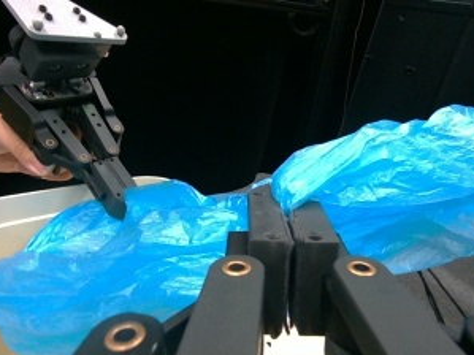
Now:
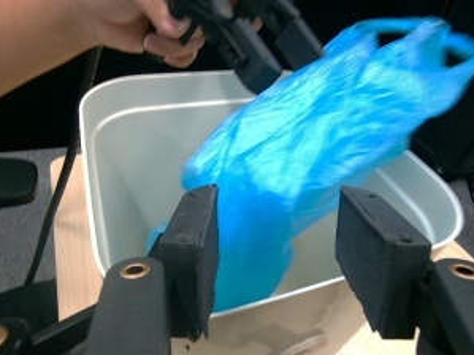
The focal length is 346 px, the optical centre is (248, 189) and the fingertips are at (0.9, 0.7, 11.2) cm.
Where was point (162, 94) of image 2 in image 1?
[28, 208]
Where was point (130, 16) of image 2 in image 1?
[3, 151]
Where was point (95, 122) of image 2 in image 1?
out of view
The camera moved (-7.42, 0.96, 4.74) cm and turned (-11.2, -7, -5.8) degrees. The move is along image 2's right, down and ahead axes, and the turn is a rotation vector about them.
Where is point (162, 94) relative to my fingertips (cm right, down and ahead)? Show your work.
Same point in image 1: (28, 208)
Lens distortion: small
With the camera's turn undone = (28, 208) rotated by (11.2, 7, 5.8) degrees = (83, 122)
Parallax in x = 83 − 162 = -79 px
Pixels from centre = 83 − 248 = -165 px
Depth = (focal length × move right − pixels from centre × move ahead) / parallax = (346 × (-7.42) − (-165) × 4.74) / (-79) = (-2567.32 − (-782.1)) / (-79) = -1785.22 / (-79) = 22.6 cm
Right of the camera = (x − centre x) × depth / focal length = (162 − 248) × 22.6 / 346 = -5.6 cm
Down from the camera = (y − centre y) × depth / focal length = (94 − 189) × 22.6 / 346 = -6.2 cm
Offset = (right, down, depth) − fingertips = (-5.6, -6.2, 22.6) − (0.9, 0.7, 11.2) = (-6.5, -6.9, 11.4) cm
Between the fingers? no
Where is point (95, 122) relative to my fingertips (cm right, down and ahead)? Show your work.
Same point in image 1: out of view, so can't triangulate
Depth ≈ 20.2 cm
Right of the camera = (x − centre x) × depth / focal length = (95 − 248) × 20.2 / 346 = -8.9 cm
Down from the camera = (y − centre y) × depth / focal length = (122 − 189) × 20.2 / 346 = -3.9 cm
Offset = (right, down, depth) − fingertips = (-8.9, -3.9, 20.2) − (0.9, 0.7, 11.2) = (-9.8, -4.6, 9.0) cm
Between the fingers? no
